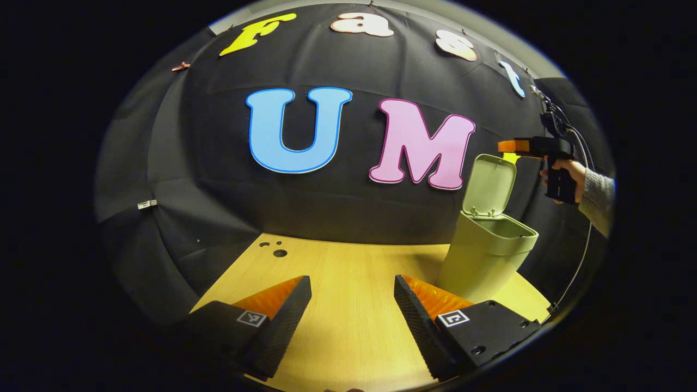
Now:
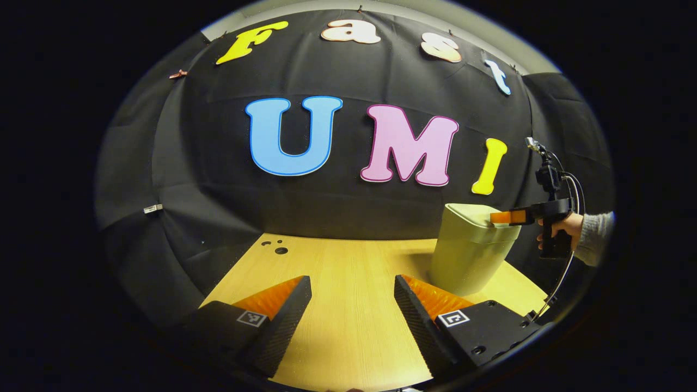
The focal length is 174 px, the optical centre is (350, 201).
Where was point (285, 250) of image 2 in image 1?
[284, 253]
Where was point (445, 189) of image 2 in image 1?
[458, 193]
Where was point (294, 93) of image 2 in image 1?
[299, 84]
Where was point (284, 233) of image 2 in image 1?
[284, 234]
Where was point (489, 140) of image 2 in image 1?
[504, 143]
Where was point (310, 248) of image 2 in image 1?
[311, 250]
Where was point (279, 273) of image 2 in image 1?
[278, 274]
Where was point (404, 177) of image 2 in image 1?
[416, 179]
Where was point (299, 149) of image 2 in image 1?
[303, 145]
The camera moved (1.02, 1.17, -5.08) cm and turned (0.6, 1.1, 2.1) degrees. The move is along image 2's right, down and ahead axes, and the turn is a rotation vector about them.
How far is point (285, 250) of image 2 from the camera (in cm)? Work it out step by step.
Same point in image 1: (284, 253)
Lens distortion: too large to triangulate
Depth by eye ≈ 60.6 cm
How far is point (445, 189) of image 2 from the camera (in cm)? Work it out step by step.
Same point in image 1: (458, 193)
Lens distortion: too large to triangulate
Depth by eye ≈ 60.1 cm
